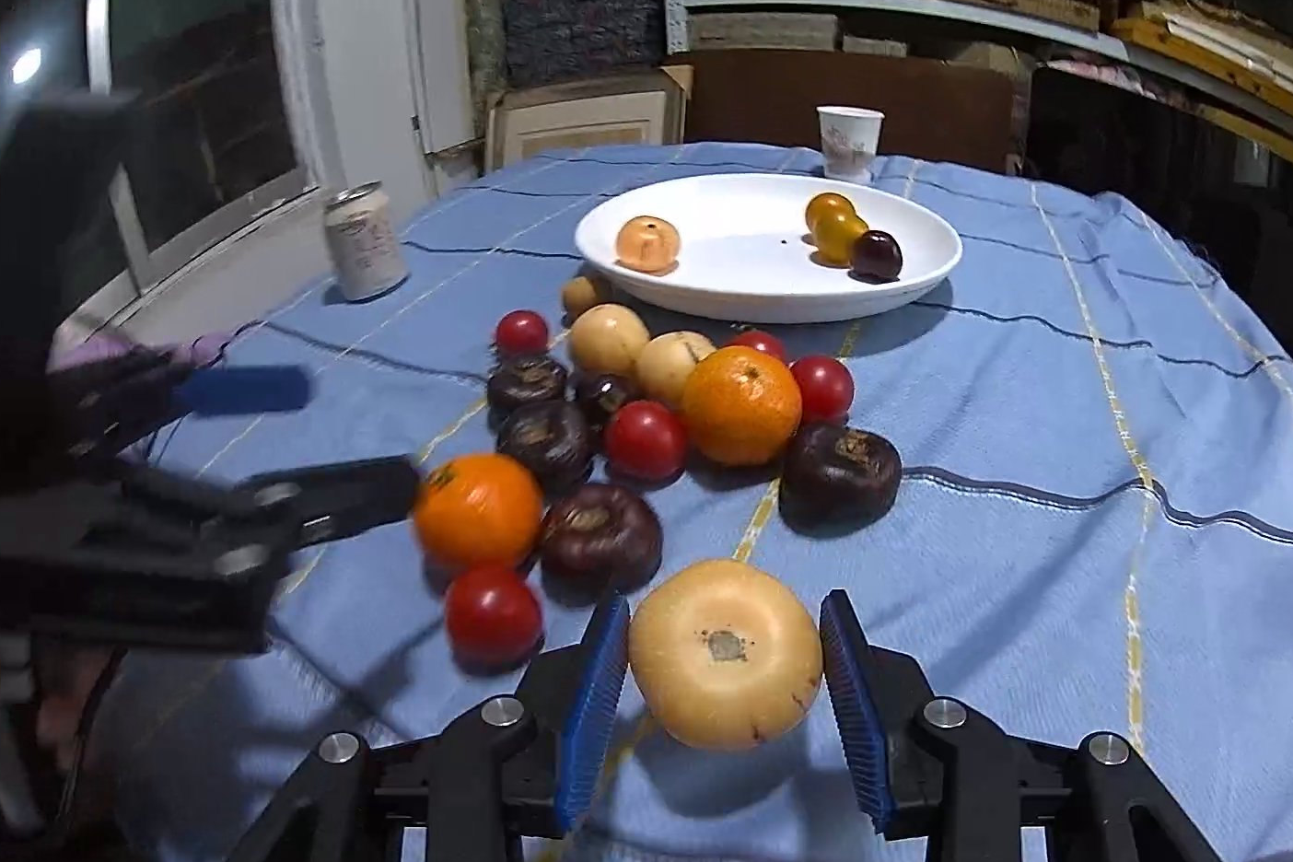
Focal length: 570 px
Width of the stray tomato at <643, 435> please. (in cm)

Maybe 3.1 centimetres.

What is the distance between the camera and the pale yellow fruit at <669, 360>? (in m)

0.237 metres.

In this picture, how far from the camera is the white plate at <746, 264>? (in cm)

36.4 centimetres, roughly.

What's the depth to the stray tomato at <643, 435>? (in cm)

Maybe 20.7 centimetres.

